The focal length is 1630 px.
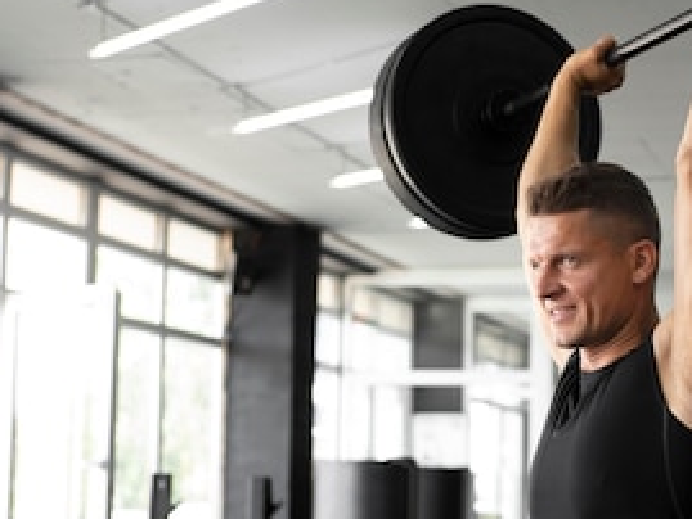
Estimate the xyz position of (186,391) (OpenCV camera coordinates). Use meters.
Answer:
(-0.81, 0.68, 8.38)

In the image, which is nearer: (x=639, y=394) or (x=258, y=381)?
(x=639, y=394)

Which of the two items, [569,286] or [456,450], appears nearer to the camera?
[569,286]

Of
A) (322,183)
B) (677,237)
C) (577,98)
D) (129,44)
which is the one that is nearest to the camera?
(677,237)

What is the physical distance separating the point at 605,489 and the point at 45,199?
588 centimetres

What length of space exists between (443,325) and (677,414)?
10.2m

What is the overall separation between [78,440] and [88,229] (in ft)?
4.18

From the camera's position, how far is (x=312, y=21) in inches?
210

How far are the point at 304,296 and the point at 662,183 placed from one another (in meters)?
2.10

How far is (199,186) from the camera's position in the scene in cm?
788

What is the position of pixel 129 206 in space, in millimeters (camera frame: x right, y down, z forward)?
(-1026, -251, 7896)

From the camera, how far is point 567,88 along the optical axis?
1.94 m

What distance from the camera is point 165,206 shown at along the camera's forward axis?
322 inches

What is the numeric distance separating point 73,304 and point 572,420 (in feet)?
16.4

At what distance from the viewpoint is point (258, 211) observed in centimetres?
848

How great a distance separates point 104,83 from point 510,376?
3.52m

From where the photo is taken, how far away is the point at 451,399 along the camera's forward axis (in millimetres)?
11016

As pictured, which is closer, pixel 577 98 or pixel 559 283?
pixel 559 283

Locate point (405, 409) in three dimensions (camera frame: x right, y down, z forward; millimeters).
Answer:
(398, 1014, 10941)

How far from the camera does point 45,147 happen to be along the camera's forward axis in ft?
22.7

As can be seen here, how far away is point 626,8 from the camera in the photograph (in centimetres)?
503

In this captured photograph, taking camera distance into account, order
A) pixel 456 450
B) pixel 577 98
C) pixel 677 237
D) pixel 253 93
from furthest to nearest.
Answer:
pixel 456 450 > pixel 253 93 > pixel 577 98 > pixel 677 237

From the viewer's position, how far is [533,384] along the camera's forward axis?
8713 millimetres
